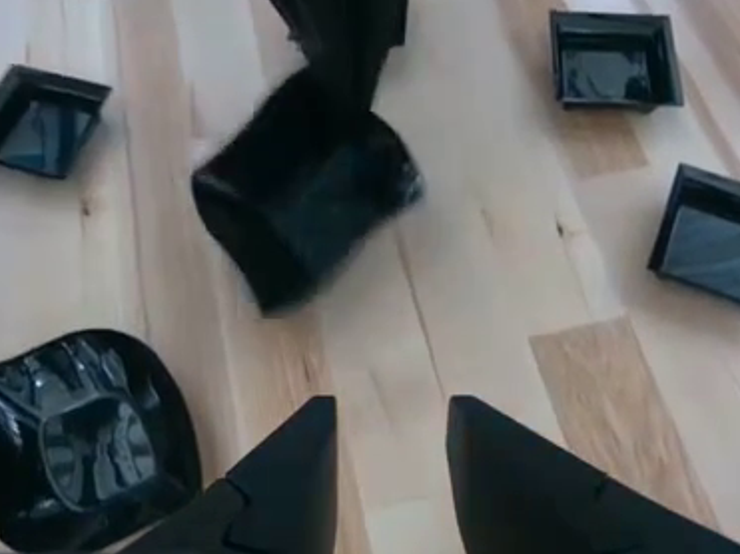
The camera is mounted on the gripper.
What is the fingertip distance to the glossy black square mini plate at (739,232)?
A. 26 cm
B. 3 cm
C. 6 cm
D. 12 cm
-> A.
